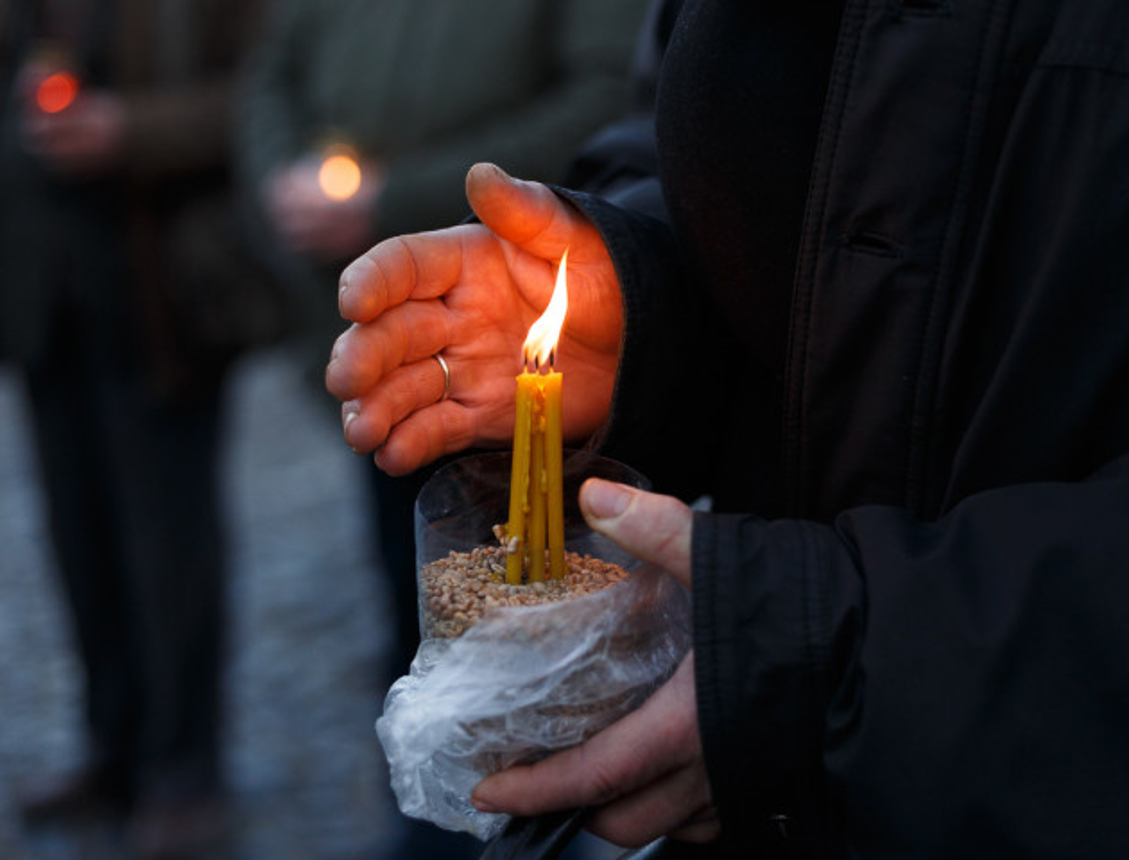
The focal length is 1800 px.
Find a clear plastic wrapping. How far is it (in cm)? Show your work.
Location: (520, 660)
Opposite edges: (405, 814), (638, 481)
Size in the image = sqrt((638 - 405)**2 + (814 - 481)**2) = 406 px
True size ~ 14.6 cm
Distance from the camera = focal length * true size / size in the image = 1800 * 14.6 / 406 = 64.7 cm
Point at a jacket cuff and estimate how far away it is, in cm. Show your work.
Location: (762, 674)
Opposite edges: (755, 516), (773, 853)
Size in the image = sqrt((773 - 755)**2 + (853 - 516)**2) = 337 px
True size ~ 11.8 cm
Distance from the camera = focal length * true size / size in the image = 1800 * 11.8 / 337 = 63.0 cm
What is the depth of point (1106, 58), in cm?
64.1
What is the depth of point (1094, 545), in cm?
61.6
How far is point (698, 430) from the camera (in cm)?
84.3
